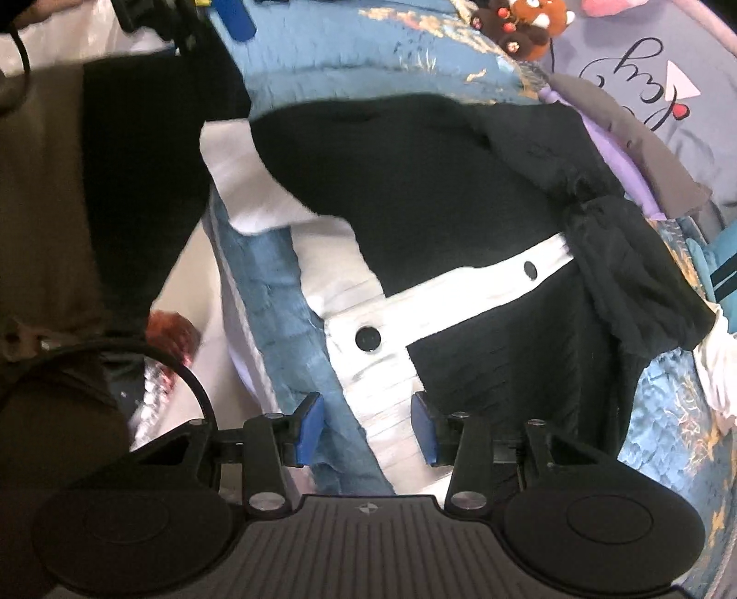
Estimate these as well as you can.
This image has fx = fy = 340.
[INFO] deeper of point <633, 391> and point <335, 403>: point <633, 391>
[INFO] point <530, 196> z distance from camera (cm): 22.9
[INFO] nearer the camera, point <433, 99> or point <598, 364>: point <598, 364>
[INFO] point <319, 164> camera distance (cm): 19.3
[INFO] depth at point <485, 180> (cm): 21.9
